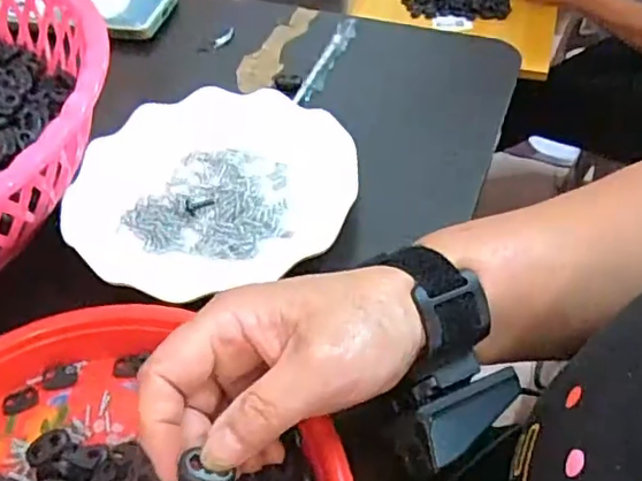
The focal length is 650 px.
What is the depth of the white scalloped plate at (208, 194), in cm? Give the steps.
Opposite edges: (59, 230), (357, 153)
Actual size ≈ 20.8 cm
Size in pixels = √((357 − 59)² + (230 − 153)²) = 308 px
Distance = focal length × actual size / size in pixels = 650 × 20.8 / 308 = 43.9 cm
